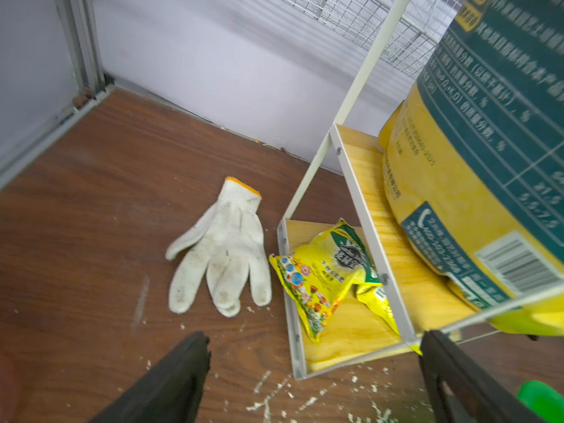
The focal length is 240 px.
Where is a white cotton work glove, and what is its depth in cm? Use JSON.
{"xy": [227, 251], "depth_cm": 32.1}
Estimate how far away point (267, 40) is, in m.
0.416
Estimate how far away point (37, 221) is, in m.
0.268
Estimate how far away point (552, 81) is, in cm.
10.5
